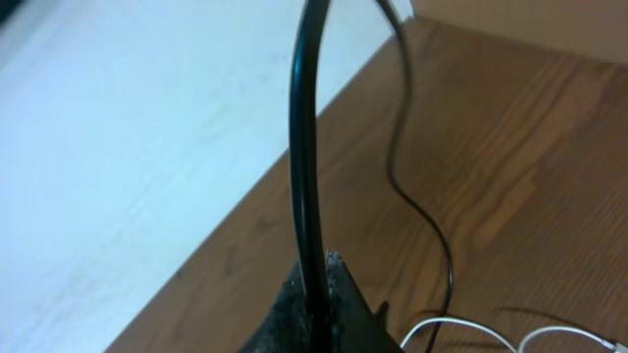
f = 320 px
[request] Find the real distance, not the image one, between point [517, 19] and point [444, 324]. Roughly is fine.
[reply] about 41 centimeters
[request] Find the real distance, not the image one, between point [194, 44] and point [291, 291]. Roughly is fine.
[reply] about 42 centimeters
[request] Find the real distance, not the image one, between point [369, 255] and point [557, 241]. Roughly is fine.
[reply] about 20 centimeters
